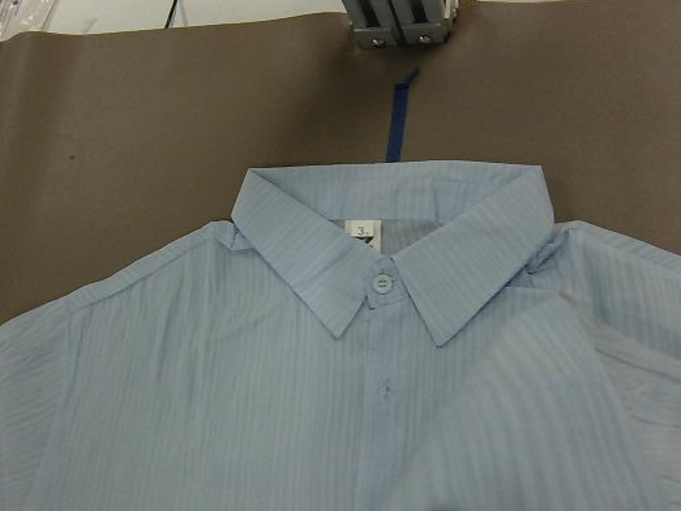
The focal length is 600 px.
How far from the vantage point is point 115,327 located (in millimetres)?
447

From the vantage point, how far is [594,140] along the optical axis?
0.376 metres

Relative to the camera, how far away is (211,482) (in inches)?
15.50

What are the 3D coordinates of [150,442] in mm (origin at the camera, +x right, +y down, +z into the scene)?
(-131, 129, 413)

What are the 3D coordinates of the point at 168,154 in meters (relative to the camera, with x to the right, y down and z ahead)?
(-0.135, -0.080, 0.468)

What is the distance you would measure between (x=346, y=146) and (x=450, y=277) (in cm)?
11.9

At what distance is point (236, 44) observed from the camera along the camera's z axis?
47.2 cm

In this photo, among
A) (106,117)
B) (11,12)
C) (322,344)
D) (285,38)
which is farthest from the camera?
(11,12)

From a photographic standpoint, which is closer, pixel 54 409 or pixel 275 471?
pixel 275 471

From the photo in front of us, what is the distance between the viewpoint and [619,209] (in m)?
0.363

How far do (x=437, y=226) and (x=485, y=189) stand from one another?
38mm

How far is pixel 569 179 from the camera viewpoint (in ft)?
1.231

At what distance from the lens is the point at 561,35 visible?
396mm

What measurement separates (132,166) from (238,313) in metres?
0.158

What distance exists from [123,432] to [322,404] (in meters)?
0.149

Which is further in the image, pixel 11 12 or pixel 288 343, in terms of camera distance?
pixel 11 12

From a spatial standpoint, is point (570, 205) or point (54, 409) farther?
point (54, 409)

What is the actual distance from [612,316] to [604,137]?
0.110 m

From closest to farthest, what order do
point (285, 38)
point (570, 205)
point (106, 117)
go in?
1. point (570, 205)
2. point (285, 38)
3. point (106, 117)

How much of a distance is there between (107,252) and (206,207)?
90 millimetres

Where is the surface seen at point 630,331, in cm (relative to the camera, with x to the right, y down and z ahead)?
(16.2, 4.3, 34.5)

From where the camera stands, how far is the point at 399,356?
0.380m

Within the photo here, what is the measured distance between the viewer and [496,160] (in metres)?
0.391
